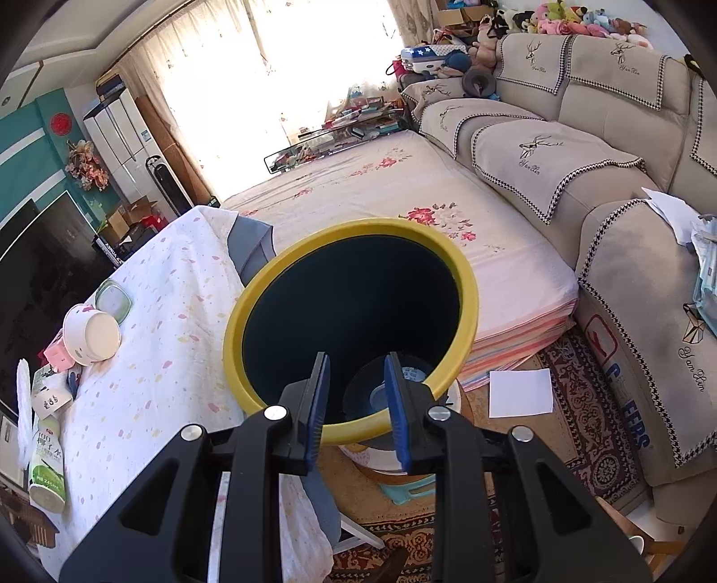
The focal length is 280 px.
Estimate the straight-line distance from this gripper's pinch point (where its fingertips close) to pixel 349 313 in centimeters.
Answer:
22.3

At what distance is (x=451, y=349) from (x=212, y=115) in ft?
9.524

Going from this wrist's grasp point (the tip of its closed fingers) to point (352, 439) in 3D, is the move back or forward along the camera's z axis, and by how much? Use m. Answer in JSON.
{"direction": "forward", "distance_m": 0.024}

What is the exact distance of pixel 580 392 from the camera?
59.8cm

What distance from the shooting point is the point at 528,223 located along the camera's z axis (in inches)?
34.18

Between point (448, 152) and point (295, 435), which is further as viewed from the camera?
point (448, 152)

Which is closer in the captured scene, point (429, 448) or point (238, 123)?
point (429, 448)

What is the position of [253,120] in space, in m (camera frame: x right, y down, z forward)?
(-0.982, -1.653, 2.135)

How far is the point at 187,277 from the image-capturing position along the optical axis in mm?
276

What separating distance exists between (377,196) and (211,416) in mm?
1317

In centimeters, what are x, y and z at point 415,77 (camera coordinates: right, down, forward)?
(44.4, -161.3, 156.3)

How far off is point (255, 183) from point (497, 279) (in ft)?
8.273

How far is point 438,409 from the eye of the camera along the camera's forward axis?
77 millimetres

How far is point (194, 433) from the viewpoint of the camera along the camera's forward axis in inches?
2.46

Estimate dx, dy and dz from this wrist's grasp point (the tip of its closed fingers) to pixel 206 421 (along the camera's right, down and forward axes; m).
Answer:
(-0.107, 0.054, 0.030)

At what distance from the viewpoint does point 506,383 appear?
28.43 inches

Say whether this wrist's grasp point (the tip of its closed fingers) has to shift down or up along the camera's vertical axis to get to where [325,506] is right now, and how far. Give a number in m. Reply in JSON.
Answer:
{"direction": "down", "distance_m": 0.149}

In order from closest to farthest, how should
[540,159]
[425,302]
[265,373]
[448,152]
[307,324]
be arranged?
[265,373], [425,302], [307,324], [540,159], [448,152]

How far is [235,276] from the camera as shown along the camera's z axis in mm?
329

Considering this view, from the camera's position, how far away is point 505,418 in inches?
25.74

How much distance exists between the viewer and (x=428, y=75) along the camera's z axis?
4.875 ft

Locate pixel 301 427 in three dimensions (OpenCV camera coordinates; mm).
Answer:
(-16, 40, 74)

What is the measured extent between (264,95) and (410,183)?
1.837m

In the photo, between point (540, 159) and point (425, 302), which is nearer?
point (425, 302)

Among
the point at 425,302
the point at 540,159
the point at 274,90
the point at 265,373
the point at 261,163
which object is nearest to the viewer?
the point at 265,373

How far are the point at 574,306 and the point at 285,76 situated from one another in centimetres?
272.8

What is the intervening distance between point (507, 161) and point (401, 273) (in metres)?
0.859
